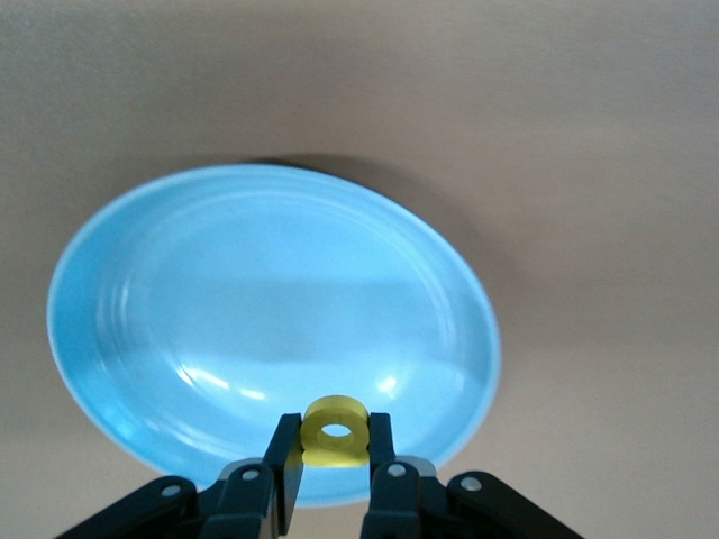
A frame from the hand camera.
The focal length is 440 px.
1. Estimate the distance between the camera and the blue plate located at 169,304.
201 millimeters
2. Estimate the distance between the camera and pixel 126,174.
174 millimeters
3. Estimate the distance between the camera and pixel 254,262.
190 millimeters
